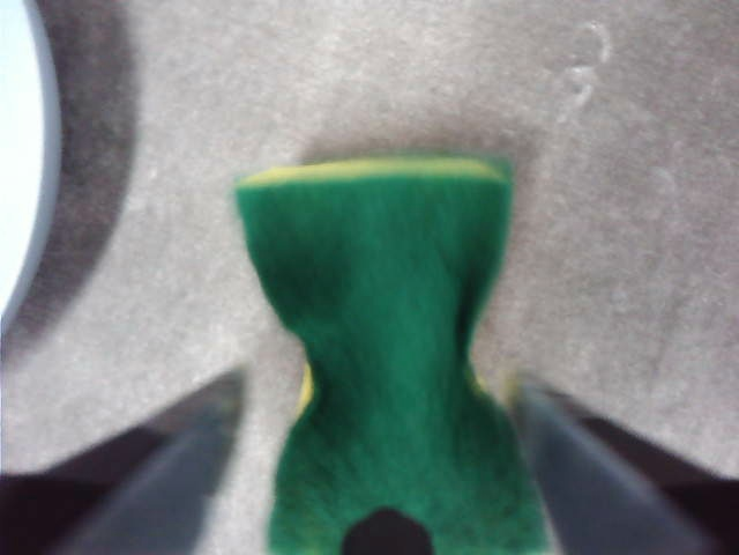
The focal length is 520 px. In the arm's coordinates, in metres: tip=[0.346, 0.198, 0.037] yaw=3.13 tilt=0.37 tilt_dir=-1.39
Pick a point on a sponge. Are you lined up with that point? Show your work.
Sponge: at (375, 253)
Going straight down, the gripper lands at: (378, 376)
Error right in the image ≈ 0.001 m
Error up in the image ≈ 0.031 m
Image right, in the arm's axes = (cos(yaw), sin(yaw)) = (cos(3.13), sin(3.13)) = (-1.000, 0.012)
Image up, in the arm's axes = (-sin(yaw), cos(yaw)) = (-0.012, -1.000)
Move = error right × image right + error up × image up = 0.001 × (-1.000, 0.012) + 0.031 × (-0.012, -1.000) = (-0.001, -0.031) m
New position = tip + move = (0.346, 0.198) + (-0.001, -0.031) = (0.345, 0.167) m
Length of the move = √((-0.001)² + (-0.031)²) = 0.031 m
Lined up (within 0.02 m)? 0.031 ≥ 0.02, so no
